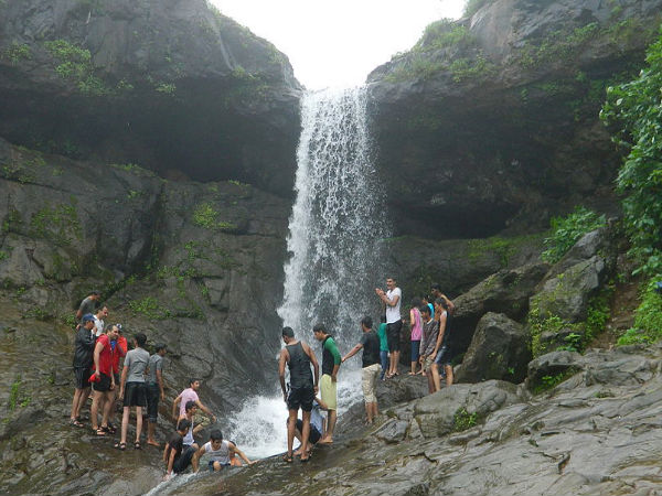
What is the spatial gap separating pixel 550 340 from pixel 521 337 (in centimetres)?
61

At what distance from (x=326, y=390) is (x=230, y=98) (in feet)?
45.6

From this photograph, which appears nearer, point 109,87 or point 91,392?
point 91,392

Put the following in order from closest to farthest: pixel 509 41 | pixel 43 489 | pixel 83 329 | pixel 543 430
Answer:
pixel 543 430 → pixel 43 489 → pixel 83 329 → pixel 509 41

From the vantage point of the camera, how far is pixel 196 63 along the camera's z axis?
740 inches

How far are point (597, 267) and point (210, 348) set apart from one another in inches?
403

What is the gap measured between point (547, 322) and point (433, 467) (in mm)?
4265

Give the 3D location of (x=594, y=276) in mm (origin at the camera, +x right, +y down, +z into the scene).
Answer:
(4639, 496, 9773)

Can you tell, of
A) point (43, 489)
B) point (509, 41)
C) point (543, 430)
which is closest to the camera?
point (543, 430)

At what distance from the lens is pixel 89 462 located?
29.3ft

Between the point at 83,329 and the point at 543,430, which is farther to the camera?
the point at 83,329

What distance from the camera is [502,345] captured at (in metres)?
9.65

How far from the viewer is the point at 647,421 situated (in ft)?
17.3

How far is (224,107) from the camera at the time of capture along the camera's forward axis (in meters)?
19.8

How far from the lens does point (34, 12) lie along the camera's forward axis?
18062mm

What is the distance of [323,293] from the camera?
61.4 ft

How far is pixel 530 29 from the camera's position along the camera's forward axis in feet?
56.4

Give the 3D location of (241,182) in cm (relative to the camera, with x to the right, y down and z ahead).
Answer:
(-357, -261, 2202)

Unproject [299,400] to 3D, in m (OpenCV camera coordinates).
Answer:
(-0.44, 2.14, 7.76)

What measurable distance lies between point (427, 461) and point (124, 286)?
41.6 feet

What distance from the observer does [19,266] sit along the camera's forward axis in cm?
1493

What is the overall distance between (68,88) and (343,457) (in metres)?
15.7

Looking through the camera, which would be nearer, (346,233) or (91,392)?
(91,392)
